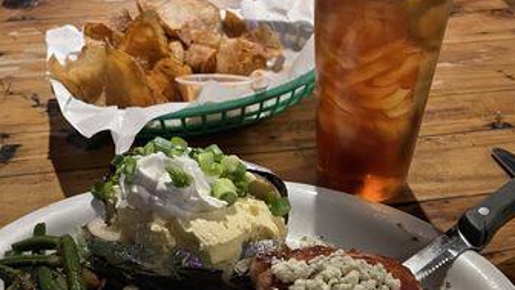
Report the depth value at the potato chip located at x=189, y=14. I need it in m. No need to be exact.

~0.88 m

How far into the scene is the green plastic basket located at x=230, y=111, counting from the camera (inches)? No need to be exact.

~31 in

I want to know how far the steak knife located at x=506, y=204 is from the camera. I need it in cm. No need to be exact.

~68 cm

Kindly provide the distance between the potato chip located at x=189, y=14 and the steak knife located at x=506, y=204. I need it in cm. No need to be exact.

~33 cm

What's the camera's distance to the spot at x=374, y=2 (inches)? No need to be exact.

~27 in

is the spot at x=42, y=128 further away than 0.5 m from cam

Yes

